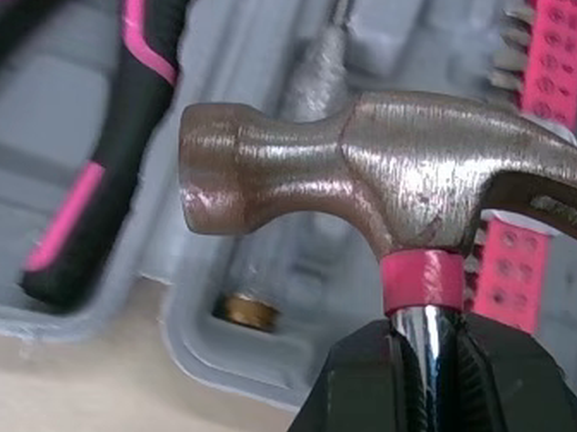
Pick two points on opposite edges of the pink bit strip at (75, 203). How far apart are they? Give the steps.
True size: about 2.8 cm
Endpoints: (33, 272), (100, 164)
Size in the image = sqrt((100 - 33)^2 + (272 - 164)^2) = 127 px
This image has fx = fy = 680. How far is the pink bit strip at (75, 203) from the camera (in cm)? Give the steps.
Depth = focal length * true size / size in the image = 680 * 2.8 / 127 = 15.0 cm
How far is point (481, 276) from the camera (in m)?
0.164
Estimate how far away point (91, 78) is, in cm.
16.5
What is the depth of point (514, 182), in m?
0.098
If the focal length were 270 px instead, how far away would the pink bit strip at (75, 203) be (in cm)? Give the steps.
Depth = focal length * true size / size in the image = 270 * 2.8 / 127 = 6.0 cm
